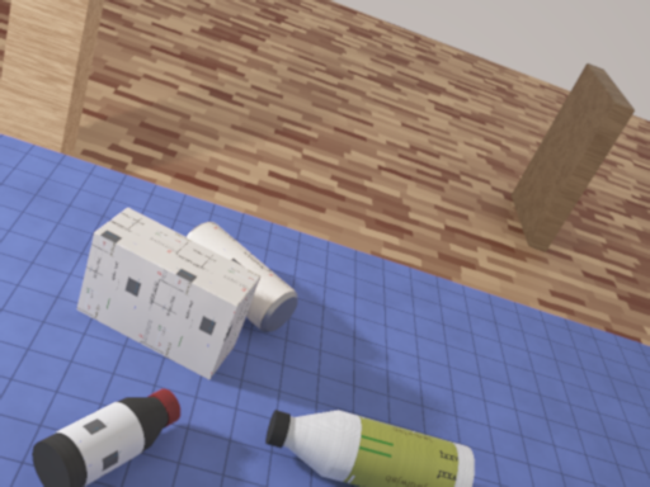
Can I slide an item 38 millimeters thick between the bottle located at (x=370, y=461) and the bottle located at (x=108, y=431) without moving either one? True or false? True.
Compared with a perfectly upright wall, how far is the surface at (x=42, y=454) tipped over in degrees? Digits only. 0
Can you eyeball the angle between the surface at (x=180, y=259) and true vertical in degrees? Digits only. 90
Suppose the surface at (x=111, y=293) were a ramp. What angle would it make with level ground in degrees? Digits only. 90
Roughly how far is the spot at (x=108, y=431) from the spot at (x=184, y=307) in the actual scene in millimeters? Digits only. 143
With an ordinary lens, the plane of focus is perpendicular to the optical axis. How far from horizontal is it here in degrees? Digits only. 59
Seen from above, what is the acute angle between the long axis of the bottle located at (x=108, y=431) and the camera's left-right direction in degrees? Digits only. 51
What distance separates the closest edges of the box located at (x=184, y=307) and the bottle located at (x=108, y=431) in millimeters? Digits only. 65
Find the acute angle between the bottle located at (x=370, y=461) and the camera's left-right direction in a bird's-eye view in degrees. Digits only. 2
